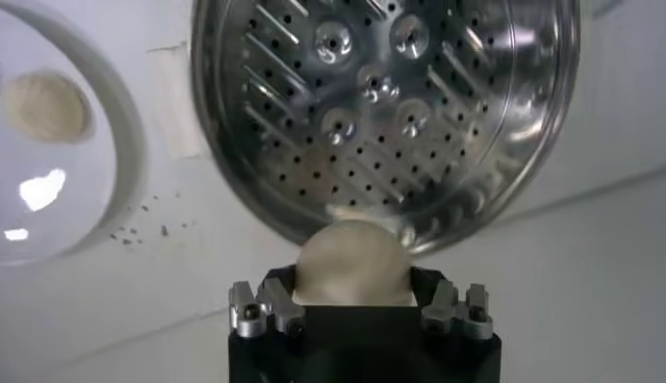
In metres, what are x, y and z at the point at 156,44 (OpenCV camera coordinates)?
(-0.221, -0.185, 0.419)

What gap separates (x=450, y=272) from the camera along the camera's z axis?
582mm

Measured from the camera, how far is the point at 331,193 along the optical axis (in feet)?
1.16

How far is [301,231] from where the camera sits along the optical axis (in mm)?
286

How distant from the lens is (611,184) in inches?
22.95

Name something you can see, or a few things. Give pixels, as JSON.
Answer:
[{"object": "baozi", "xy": [349, 260]}]

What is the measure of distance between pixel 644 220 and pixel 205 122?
750 millimetres

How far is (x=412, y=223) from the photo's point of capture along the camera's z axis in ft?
1.10

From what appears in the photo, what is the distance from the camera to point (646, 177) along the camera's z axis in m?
0.58

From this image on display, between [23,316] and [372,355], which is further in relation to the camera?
[23,316]

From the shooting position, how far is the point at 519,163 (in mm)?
295

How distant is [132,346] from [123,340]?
0.054 feet

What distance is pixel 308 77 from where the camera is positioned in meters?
0.32

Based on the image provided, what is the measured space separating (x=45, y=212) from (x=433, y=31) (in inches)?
20.67

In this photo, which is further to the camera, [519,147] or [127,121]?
[127,121]

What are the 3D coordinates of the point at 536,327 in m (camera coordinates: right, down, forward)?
(0.378, 0.249, 0.648)

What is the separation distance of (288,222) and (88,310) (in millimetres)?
430

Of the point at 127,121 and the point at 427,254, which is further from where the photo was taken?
the point at 127,121
